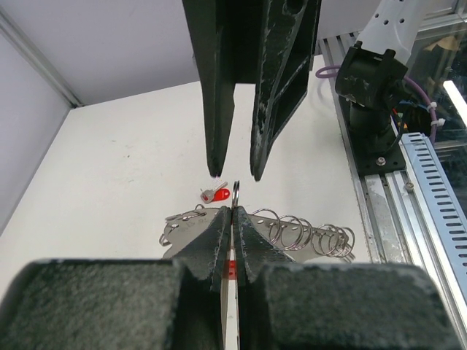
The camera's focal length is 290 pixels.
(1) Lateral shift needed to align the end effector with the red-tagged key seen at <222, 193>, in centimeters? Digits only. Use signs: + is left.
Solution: 2.2
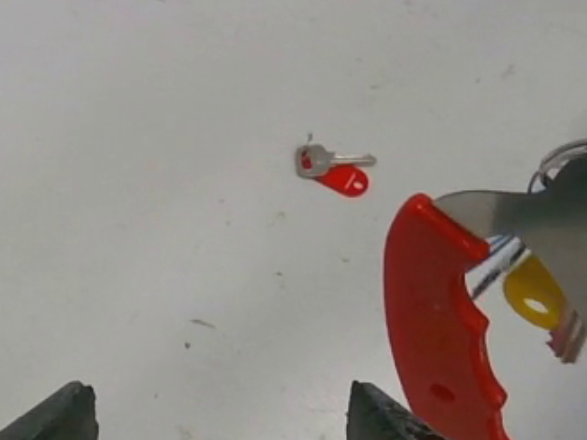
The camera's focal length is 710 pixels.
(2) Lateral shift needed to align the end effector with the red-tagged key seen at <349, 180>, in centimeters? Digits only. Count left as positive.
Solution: -7.9
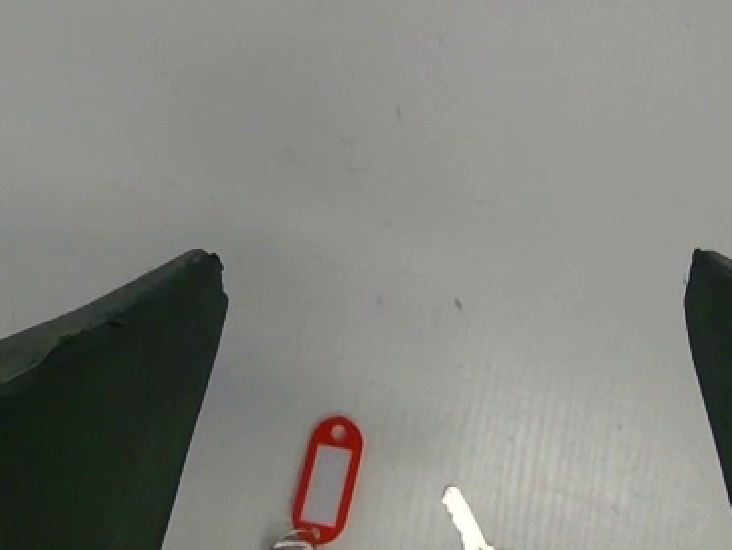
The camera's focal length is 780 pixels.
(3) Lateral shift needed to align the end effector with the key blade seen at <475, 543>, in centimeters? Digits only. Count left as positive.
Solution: -0.8
